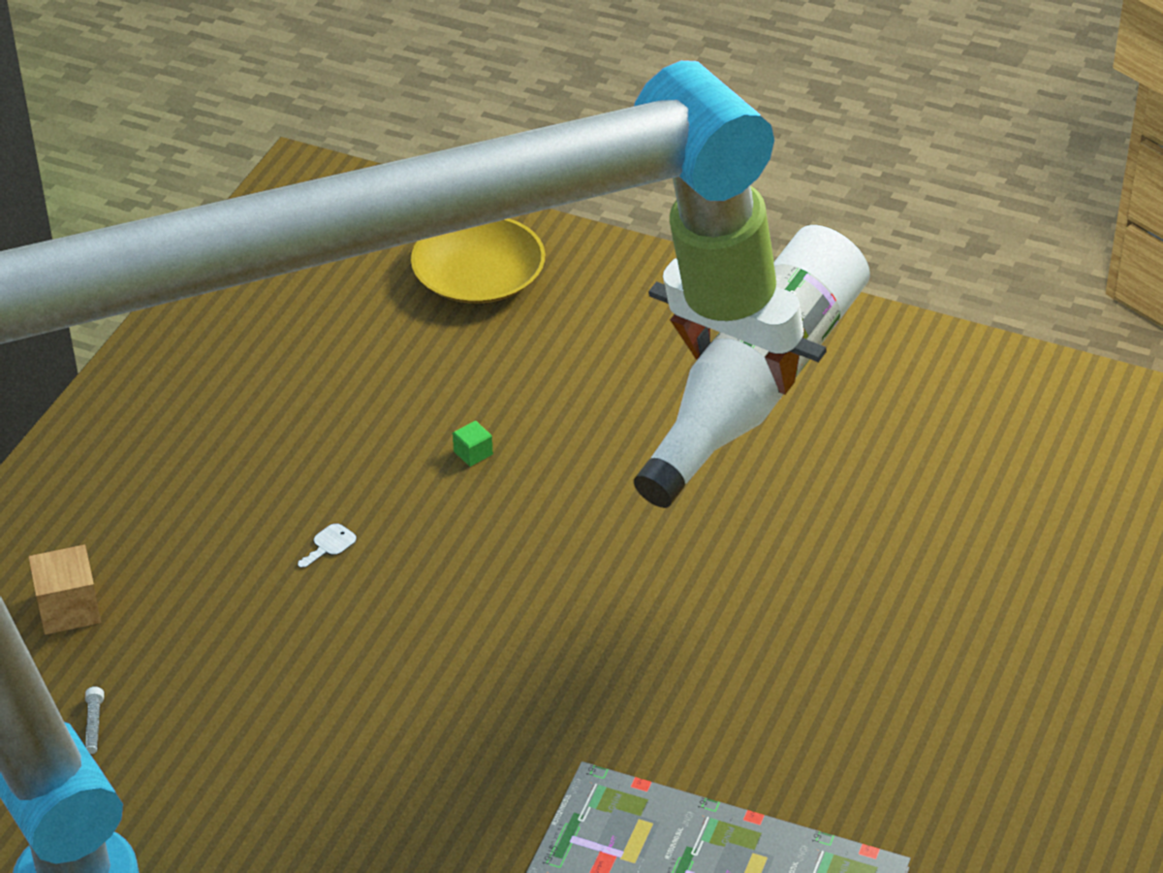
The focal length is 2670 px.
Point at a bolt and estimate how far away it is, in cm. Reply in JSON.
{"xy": [93, 717], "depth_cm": 184.4}
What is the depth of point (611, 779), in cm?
179.7
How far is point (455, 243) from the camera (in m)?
2.215
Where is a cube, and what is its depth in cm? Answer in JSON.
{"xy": [472, 443], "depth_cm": 202.1}
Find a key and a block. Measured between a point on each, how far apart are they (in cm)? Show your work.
Key: pixel (330, 543), depth ≈ 197.2 cm
Block: pixel (65, 589), depth ≈ 189.0 cm
Difference in the image plane ≈ 18.2 cm
Depth difference = 197.2 − 189.0 = 8.2 cm
Straight-line distance = √(difference in the image plane² + depth difference²) = √(18.2² + 8.2²) = 20.0 cm
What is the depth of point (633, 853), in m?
1.752
